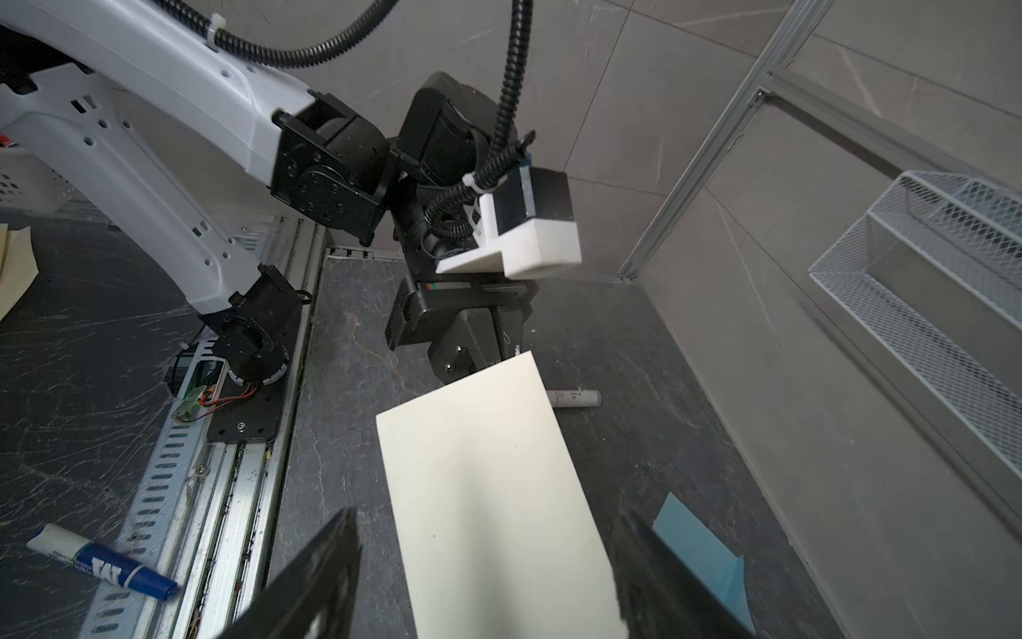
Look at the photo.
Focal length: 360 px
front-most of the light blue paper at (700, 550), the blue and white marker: the blue and white marker
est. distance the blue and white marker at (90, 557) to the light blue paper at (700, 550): 26.6 in
